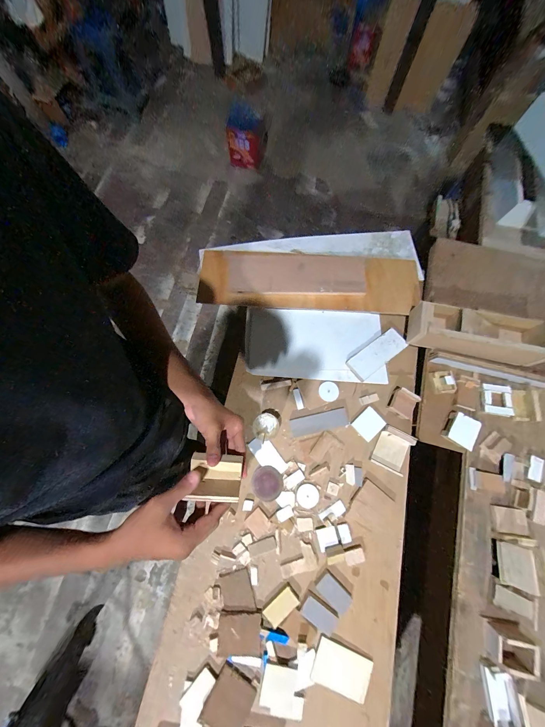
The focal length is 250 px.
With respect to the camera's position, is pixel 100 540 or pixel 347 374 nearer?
pixel 100 540

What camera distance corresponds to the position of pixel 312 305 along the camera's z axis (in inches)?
30.19

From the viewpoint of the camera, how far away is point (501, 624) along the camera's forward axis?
1.805 ft

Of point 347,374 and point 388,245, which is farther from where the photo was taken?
point 388,245

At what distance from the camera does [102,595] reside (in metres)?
1.214

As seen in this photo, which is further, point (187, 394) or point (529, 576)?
point (529, 576)

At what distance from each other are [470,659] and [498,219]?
46.58 inches

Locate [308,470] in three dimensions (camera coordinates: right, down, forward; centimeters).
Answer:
(9.5, 28.3, 65.2)

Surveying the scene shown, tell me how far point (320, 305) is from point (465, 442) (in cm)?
52.6

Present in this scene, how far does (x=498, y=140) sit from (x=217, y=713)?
168.8cm

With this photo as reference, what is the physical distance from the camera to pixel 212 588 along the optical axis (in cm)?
57.9

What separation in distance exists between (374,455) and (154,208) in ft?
7.068

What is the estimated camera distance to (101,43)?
1.367m

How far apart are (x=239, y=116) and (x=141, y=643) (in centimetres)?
284.1

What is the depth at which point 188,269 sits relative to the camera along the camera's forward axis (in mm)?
1657

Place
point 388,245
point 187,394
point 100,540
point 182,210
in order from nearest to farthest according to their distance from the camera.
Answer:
point 100,540
point 187,394
point 388,245
point 182,210

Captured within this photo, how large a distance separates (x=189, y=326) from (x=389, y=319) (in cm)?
123.7

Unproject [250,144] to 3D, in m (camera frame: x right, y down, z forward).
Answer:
(-0.134, -1.338, 1.513)

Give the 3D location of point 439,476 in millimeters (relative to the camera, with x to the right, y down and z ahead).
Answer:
(450, 305, 668)

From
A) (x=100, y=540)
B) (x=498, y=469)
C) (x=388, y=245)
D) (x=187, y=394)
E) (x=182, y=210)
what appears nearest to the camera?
(x=100, y=540)

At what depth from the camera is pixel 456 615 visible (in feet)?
1.852

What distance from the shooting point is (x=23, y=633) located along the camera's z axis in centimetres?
115.7

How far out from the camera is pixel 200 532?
328mm
